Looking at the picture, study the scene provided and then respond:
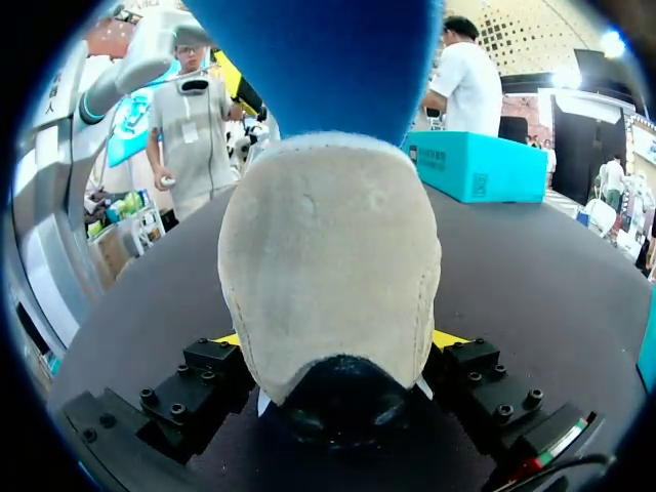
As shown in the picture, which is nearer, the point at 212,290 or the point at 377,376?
the point at 377,376

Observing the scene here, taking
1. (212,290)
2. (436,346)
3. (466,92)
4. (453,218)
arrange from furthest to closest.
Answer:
(466,92)
(453,218)
(212,290)
(436,346)

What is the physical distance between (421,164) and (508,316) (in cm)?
48.3

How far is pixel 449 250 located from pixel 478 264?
0.039 m

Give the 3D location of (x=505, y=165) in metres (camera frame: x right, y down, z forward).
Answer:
(0.338, -0.179, 0.325)

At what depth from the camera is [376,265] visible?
0.177ft

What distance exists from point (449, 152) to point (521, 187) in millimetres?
199

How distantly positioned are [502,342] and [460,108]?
3.575 ft

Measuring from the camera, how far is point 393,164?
53 mm

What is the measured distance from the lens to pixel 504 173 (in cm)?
33.4

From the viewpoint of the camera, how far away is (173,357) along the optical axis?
0.380ft

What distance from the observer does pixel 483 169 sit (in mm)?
329

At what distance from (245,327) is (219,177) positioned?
1105 millimetres

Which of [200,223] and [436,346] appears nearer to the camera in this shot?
[436,346]

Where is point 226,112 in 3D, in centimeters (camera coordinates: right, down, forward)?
(-59.9, -72.0, 81.8)

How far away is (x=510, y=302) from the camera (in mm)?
140

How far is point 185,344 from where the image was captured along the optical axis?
0.423ft

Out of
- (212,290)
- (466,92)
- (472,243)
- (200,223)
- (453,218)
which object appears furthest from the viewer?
(466,92)

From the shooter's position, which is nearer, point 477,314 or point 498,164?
point 477,314

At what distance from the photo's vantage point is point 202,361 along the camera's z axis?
0.204 ft

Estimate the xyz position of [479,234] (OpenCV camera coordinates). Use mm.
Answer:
(186, -24, 251)

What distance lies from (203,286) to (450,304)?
0.242 metres

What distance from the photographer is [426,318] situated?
0.064 metres
